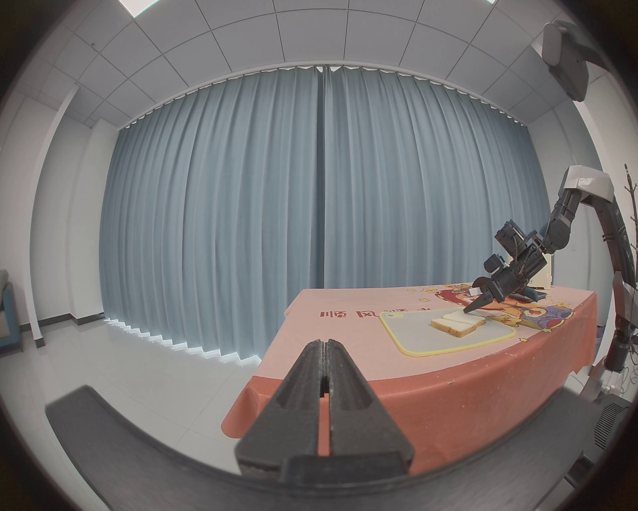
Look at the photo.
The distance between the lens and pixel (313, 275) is 122.2 cm.
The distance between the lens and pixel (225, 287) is 129.0 cm.
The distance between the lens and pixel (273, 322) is 126.2 cm.
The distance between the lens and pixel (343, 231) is 125.0 cm.
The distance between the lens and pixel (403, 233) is 122.8 cm.
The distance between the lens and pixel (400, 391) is 15.6 cm.
